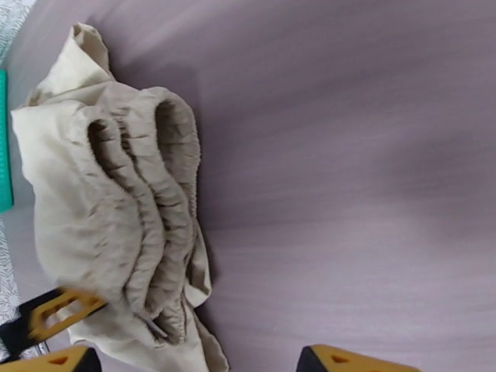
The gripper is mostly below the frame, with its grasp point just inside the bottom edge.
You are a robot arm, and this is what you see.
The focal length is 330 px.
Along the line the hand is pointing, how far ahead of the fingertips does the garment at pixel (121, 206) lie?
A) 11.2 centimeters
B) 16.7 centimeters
A) 11.2 centimeters
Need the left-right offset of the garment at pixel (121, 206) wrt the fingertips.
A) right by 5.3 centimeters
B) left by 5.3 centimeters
B) left by 5.3 centimeters
